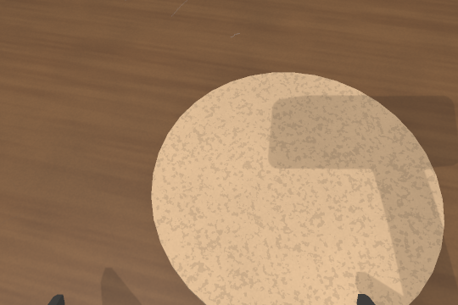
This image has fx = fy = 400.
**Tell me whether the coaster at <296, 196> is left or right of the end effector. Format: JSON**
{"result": "right"}

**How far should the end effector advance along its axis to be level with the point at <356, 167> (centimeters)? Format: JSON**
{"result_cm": 4.4}

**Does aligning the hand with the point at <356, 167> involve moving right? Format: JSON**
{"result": true}

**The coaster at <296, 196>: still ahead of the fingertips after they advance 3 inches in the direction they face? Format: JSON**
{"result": false}

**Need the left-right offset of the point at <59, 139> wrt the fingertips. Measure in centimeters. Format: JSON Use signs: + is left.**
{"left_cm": 5.8}

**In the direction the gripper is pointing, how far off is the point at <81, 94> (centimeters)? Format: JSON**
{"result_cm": 7.6}

